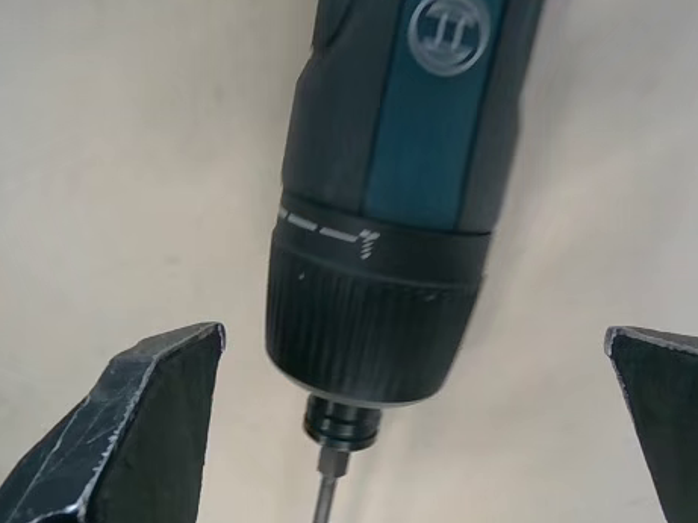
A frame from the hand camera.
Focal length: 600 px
more distant of pixel [24, 408] / pixel [289, 18]: Pixel [24, 408].
pixel [539, 370] z-depth: 0.125 m.
pixel [103, 229] distance from viewpoint: 0.132 m.
direct distance pixel [289, 18]–pixel [321, 49]: 0.022 m.
pixel [321, 49] z-depth: 0.101 m.
